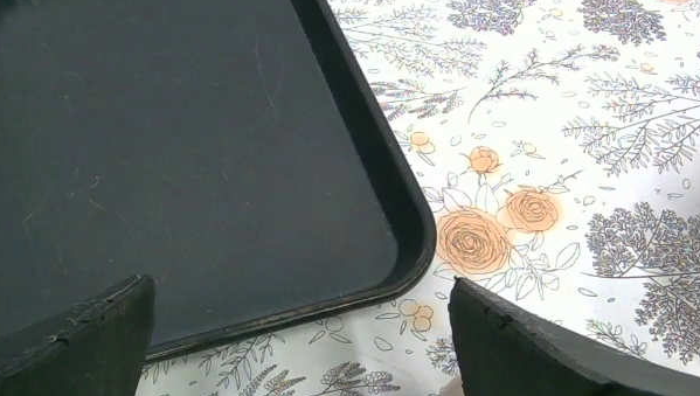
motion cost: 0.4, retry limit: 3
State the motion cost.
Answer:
The motion cost is 0.4.
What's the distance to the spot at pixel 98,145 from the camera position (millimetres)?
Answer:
It's roughly 282 millimeters from the lens.
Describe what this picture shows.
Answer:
A scratched, empty black tray rests on a white surface with a floral pattern, with two dark gripper fingers reaching in from the bottom corners.
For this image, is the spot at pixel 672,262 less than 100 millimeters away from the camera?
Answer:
No.
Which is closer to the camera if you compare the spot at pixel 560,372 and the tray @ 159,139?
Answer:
the spot at pixel 560,372
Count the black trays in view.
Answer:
There is one black tray.
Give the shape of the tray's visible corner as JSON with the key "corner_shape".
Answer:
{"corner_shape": "rounded"}
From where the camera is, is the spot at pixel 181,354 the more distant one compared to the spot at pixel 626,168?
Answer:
No.
